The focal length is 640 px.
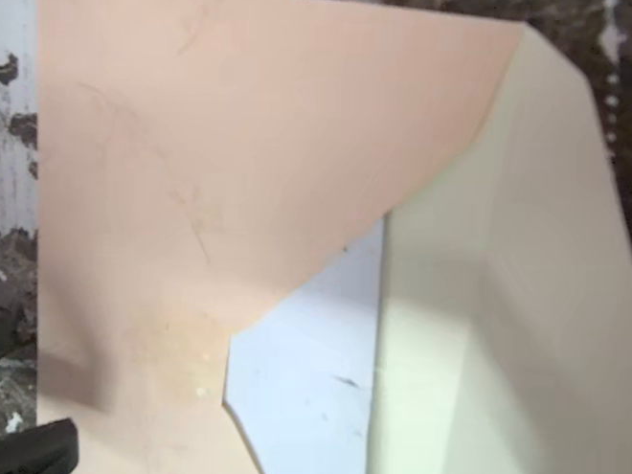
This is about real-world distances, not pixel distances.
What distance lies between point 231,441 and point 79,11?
104mm

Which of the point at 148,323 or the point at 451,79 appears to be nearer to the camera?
the point at 451,79

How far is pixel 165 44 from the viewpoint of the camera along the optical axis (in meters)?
0.139

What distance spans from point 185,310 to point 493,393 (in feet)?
0.233

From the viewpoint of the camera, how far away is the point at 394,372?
14.0 cm

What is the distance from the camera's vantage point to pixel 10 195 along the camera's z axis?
17.2 centimetres

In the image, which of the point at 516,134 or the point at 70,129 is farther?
the point at 70,129

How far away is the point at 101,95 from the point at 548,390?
11.4cm

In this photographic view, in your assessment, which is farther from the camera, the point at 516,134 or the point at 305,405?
the point at 305,405

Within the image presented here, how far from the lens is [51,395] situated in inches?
7.22

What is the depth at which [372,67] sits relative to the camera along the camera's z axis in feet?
0.401

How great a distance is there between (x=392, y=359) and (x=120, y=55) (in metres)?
0.088

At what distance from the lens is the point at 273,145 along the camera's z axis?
0.136 meters

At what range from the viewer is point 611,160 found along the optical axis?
114 mm

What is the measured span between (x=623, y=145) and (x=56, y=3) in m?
0.126

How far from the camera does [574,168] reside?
0.380ft

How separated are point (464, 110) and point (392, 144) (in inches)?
0.60

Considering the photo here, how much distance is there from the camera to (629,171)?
0.372 feet

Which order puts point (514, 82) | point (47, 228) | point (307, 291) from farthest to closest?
point (47, 228), point (307, 291), point (514, 82)

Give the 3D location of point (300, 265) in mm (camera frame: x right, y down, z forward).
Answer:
(-4, 5, 141)

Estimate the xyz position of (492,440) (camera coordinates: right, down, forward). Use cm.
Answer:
(3.5, 3.7, 13.6)

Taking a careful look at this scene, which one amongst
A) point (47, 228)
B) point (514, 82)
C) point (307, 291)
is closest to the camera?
point (514, 82)

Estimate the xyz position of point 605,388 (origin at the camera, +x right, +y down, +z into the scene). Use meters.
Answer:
(0.053, 0.025, 0.125)
